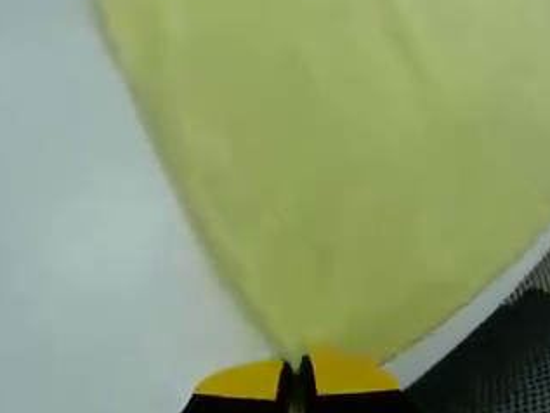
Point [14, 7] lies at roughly 0.149 m from the camera.
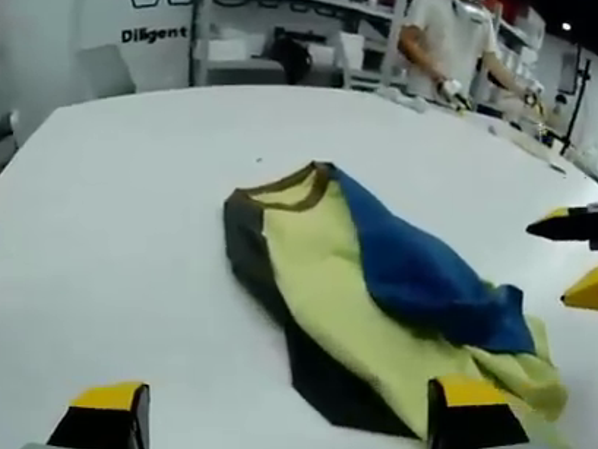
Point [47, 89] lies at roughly 1.446 m from the camera.
